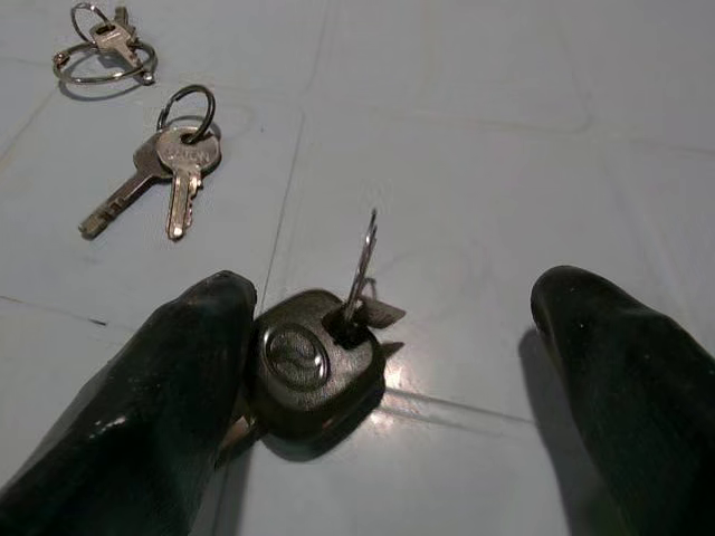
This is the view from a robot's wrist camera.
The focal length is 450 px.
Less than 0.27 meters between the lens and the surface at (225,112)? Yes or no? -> Yes.
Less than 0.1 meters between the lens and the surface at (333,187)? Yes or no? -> No.
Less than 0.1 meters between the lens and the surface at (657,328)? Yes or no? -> Yes.
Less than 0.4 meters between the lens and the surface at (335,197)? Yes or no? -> Yes.
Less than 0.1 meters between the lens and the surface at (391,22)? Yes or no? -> No.
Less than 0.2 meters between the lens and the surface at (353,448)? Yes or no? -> Yes.
